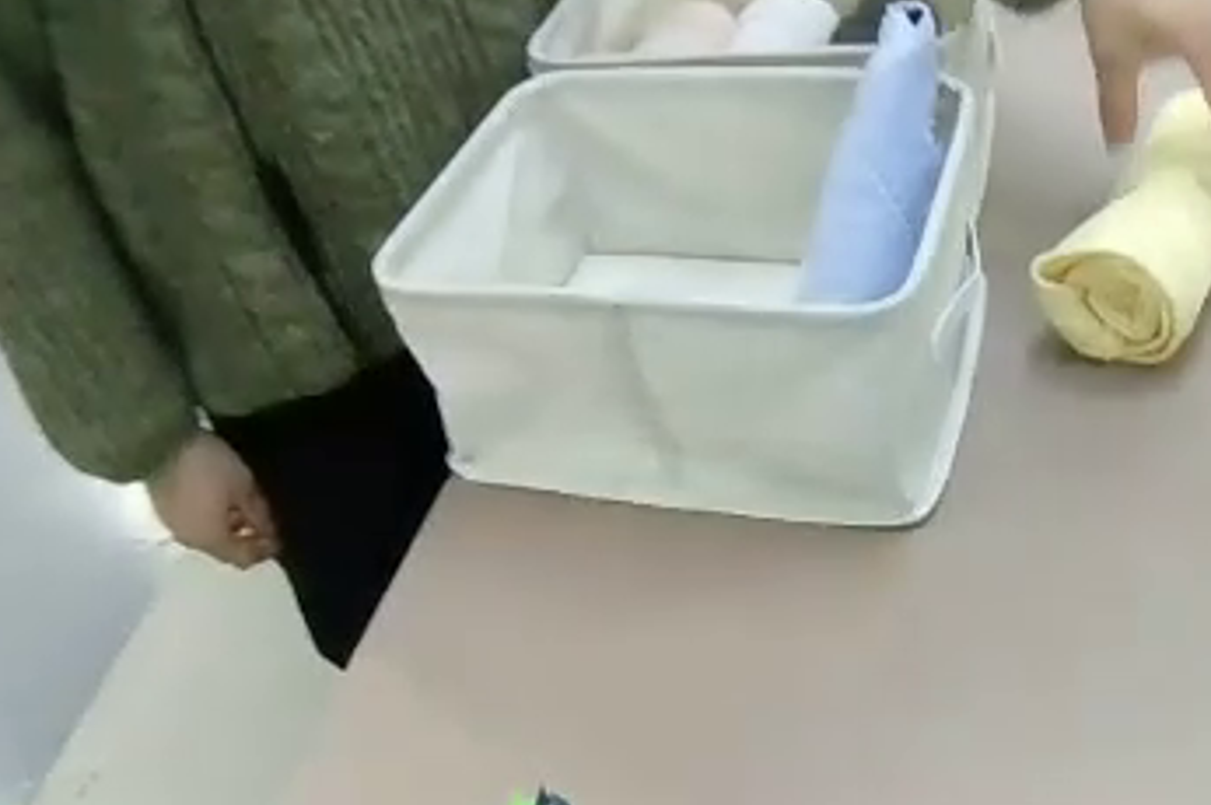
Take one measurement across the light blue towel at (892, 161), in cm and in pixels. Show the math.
Actual size ≈ 5.4 cm
Endpoints: (838, 144), (939, 176)
Apparent size = √((939 - 838)² + (176 - 144)²) = 106 px
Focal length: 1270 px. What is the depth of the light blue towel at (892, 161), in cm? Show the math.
Distance from the camera = focal length · actual size / apparent size = 1270 · 5.4 / 106 = 64.7 cm
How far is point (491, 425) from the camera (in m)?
0.664
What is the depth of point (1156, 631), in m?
0.578
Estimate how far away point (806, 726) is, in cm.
56.6
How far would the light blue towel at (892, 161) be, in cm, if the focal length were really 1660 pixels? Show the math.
Distance from the camera = focal length · actual size / apparent size = 1660 · 5.4 / 106 = 84.6 cm
